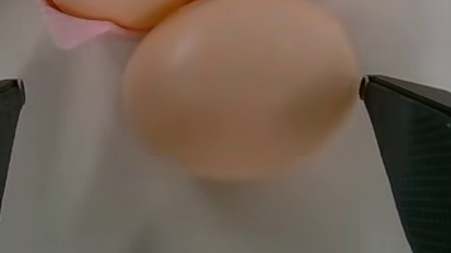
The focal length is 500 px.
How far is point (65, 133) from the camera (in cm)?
12.0
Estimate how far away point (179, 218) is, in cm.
11.0
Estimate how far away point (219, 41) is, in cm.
9.4
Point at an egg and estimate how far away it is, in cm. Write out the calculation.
Pixel: (243, 82)
Endpoints: (139, 135), (343, 33)
Size in the image = √((343 − 139)² + (135 − 33)²) = 228 px
Physical size ≈ 4.6 cm
Depth = focal length × physical size ÷ size in the image = 500 × 4.6 ÷ 228 = 10.1 cm
